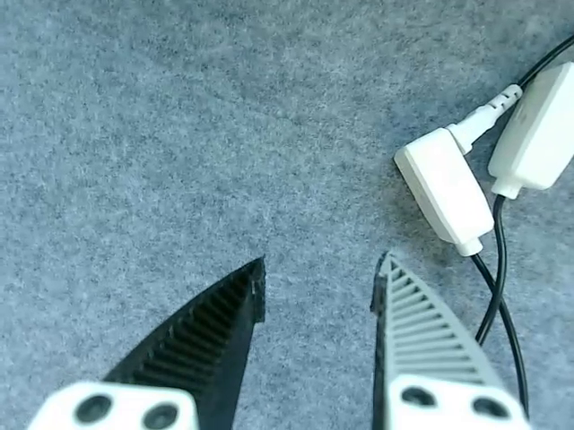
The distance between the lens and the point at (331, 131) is 19.8 centimeters.
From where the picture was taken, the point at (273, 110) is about 20.2 centimeters away.
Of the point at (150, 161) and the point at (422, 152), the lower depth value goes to the point at (422, 152).
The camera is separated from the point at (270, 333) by 21.2 centimeters.
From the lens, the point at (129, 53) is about 21.2 centimeters away.
